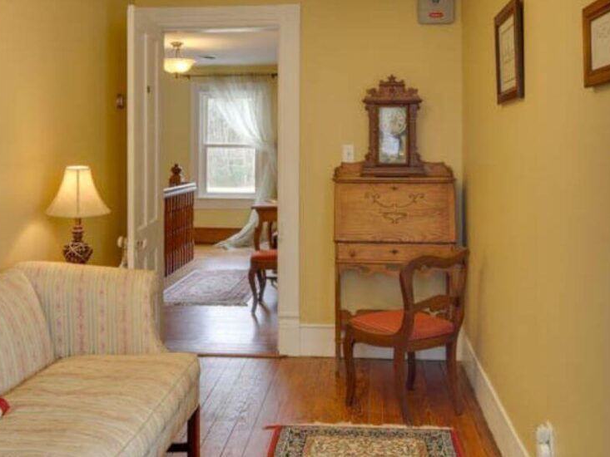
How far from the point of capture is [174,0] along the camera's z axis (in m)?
5.40

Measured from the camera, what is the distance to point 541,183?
307 centimetres

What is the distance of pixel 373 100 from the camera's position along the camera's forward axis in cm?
521

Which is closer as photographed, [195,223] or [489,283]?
[489,283]

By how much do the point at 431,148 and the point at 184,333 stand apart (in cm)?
196

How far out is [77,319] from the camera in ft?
11.2

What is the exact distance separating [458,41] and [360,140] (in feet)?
2.40

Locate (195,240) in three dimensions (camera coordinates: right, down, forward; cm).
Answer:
(-136, 15, 1184)

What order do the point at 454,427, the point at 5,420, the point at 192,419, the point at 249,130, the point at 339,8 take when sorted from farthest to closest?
1. the point at 249,130
2. the point at 339,8
3. the point at 454,427
4. the point at 192,419
5. the point at 5,420

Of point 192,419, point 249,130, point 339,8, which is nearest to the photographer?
point 192,419

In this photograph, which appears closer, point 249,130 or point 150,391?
point 150,391

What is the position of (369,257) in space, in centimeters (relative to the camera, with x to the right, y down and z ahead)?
(32, 15, 495)

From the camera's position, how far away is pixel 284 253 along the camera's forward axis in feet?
17.9

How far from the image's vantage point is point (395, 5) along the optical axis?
531cm

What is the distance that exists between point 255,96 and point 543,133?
8882 mm

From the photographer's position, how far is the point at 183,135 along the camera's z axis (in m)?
11.8

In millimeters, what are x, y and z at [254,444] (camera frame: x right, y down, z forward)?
(-200, 852, 3785)

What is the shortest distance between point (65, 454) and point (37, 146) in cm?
201

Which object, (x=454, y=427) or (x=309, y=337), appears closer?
(x=454, y=427)

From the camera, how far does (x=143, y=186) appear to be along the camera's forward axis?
4.98m

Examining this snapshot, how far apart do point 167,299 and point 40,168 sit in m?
3.51

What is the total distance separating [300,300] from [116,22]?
1.88 m

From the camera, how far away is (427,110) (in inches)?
209
